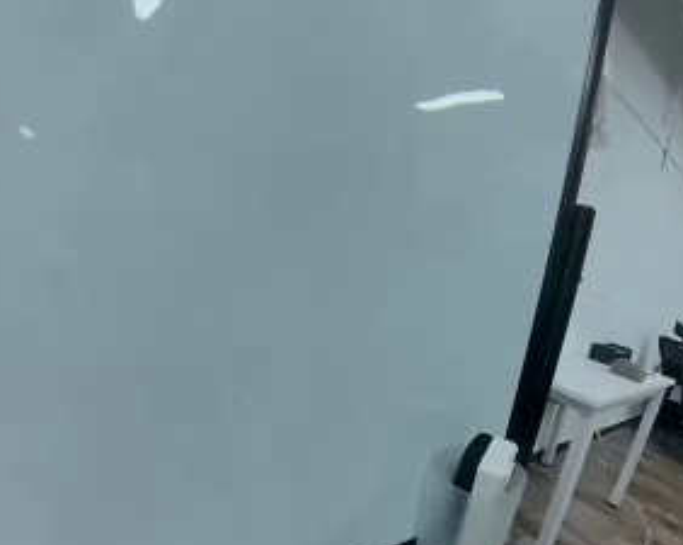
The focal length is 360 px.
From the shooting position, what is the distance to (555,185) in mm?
271

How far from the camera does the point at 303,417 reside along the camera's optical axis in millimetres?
207

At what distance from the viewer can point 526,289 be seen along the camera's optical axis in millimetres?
275

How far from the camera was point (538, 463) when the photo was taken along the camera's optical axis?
171.1cm

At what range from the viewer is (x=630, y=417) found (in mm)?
2263

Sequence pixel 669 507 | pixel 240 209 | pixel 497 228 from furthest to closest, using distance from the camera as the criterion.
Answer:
1. pixel 669 507
2. pixel 497 228
3. pixel 240 209

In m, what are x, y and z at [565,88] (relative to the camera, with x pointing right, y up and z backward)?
(0.164, 0.161, -0.259)

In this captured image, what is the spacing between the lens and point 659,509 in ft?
3.88

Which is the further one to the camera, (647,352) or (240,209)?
(647,352)

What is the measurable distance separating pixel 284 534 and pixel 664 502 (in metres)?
2.38

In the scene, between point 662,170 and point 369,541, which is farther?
point 662,170

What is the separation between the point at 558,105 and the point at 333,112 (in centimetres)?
18.8

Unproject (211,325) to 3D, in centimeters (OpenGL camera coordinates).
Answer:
(-6.3, -2.3, -18.4)

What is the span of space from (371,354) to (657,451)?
3031 mm

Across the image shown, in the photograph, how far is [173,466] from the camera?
17.9 cm

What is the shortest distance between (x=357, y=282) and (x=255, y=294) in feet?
0.18

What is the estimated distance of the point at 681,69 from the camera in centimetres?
186.1

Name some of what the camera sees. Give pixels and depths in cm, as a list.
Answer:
- box [466, 519]: 20.3 cm
- dark eraser [485, 463]: 21.3 cm
